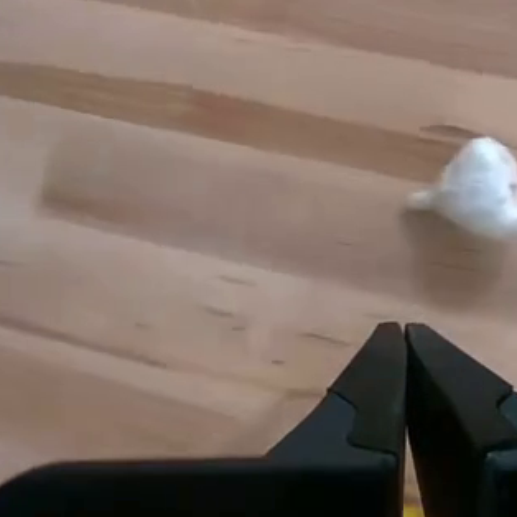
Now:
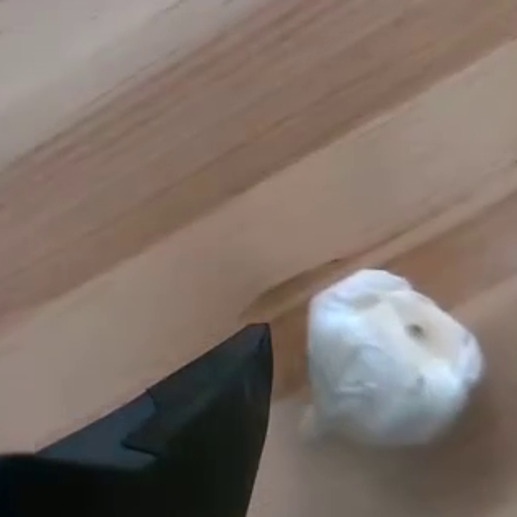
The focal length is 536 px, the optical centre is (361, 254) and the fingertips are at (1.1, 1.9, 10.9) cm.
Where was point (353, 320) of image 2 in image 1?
[492, 156]
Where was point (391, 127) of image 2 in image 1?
out of view
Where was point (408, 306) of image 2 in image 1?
[511, 175]
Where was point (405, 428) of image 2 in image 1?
[479, 215]
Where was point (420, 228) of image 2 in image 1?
out of view
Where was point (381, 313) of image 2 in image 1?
[504, 166]
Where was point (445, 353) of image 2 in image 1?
out of view
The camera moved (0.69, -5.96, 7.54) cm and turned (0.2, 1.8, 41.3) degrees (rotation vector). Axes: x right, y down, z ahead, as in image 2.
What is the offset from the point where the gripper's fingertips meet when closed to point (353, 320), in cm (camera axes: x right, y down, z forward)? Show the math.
In image 1: (492, 156)
Lens distortion: small
Corrected for the turn = (492, 156) rotated by (-0.2, -1.8, -41.3) degrees = (380, 102)
Shift in y = 102 − 320 = -218 px
Pixels from centre = 102 − 254 = -152 px
Depth = (focal length × move down − pixels from centre × move ahead) / shift = (536 × (-5.96) − (-152) × 7.54) / (-218) = (-3194.56 − (-1146.08)) / (-218) = -2048.48 / (-218) = 9.4 cm
Right of the camera = (x − centre x) × depth / focal length = (353 − 361) × 9.4 / 536 = -0.1 cm
Down from the camera = (y − centre y) × depth / focal length = (320 − 254) × 9.4 / 536 = 1.2 cm
Offset = (right, down, depth) − fingertips = (-0.1, 1.2, 9.4) − (1.1, 1.9, 10.9) = (-1.2, -0.7, -1.5) cm
Between the fingers? maybe
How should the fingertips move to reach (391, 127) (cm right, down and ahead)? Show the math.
In image 1: out of view, so can't triangulate
Depth ≈ 11.3 cm
Right of the camera = (x − centre x) × depth / focal length = (391 − 361) × 11.3 / 536 = 0.6 cm
Down from the camera = (y − centre y) × depth / focal length = (127 − 254) × 11.3 / 536 = -2.7 cm
Offset = (right, down, depth) − fingertips = (0.6, -2.7, 11.3) − (1.1, 1.9, 10.9) = (-0.5, -4.6, 0.4) cm
Between the fingers? no
